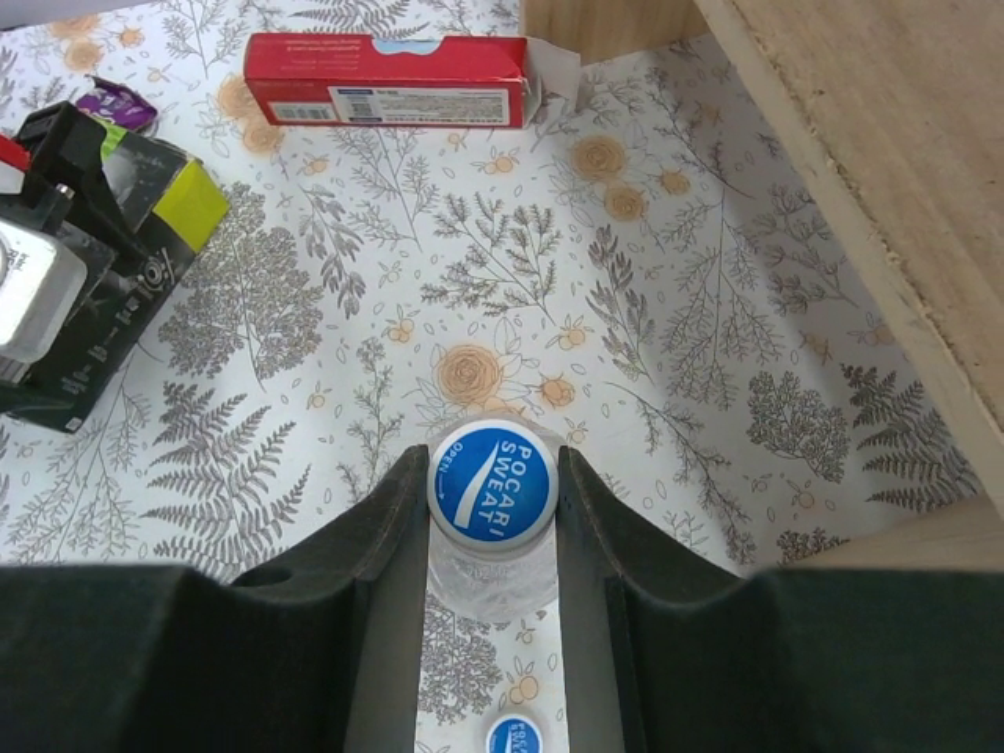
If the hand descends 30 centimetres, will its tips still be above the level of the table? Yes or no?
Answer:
No
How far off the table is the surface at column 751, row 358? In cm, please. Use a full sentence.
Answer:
The surface at column 751, row 358 is 0.0 centimetres above the table.
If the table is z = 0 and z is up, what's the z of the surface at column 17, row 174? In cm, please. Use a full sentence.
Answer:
Measured up from the table, the surface at column 17, row 174 is at 20.7 centimetres.
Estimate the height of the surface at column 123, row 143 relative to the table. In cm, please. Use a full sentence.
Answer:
Measured up from the table, the surface at column 123, row 143 is at 5.3 centimetres.
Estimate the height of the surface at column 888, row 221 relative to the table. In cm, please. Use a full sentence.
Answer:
Measured up from the table, the surface at column 888, row 221 is at 21.4 centimetres.
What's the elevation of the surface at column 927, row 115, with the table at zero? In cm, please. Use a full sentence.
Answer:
Measured up from the table, the surface at column 927, row 115 is at 21.4 centimetres.
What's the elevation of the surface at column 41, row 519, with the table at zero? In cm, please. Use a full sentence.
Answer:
Measured up from the table, the surface at column 41, row 519 is at 0.0 centimetres.
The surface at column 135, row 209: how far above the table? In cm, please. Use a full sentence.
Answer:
The surface at column 135, row 209 is 5.3 centimetres above the table.
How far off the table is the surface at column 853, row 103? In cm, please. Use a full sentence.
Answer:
Measured up from the table, the surface at column 853, row 103 is at 21.4 centimetres.
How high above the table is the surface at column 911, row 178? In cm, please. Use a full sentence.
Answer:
Relative to the table, the height of the surface at column 911, row 178 is 21.4 centimetres.
